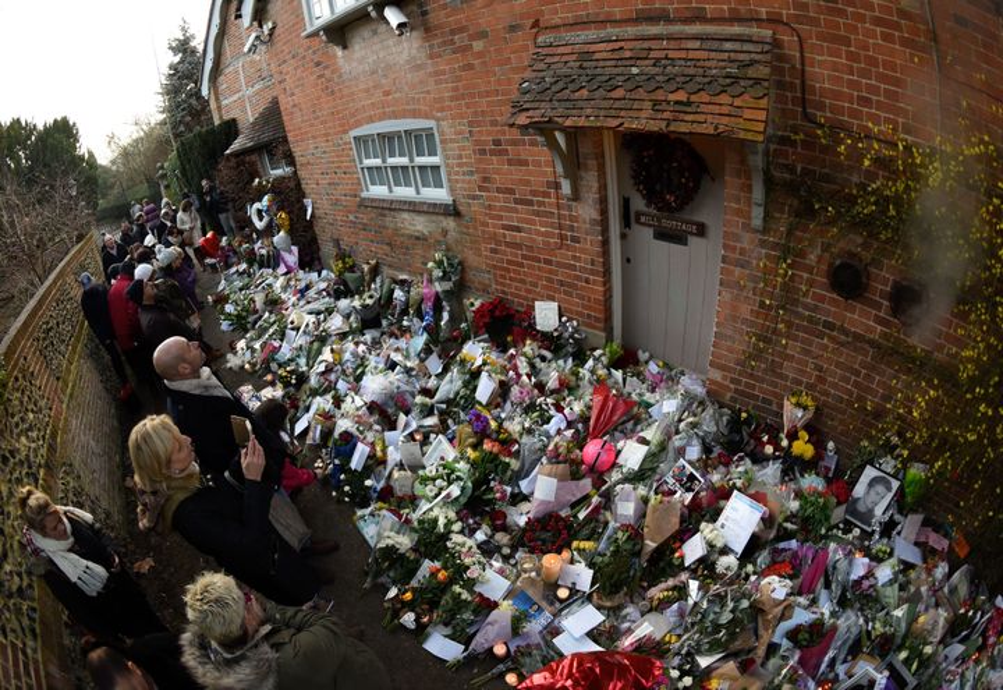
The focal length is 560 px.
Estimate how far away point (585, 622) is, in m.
3.531
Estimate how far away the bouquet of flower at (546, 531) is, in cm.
410.2
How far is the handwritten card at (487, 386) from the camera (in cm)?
530.1
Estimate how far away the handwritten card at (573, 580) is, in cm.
376.9
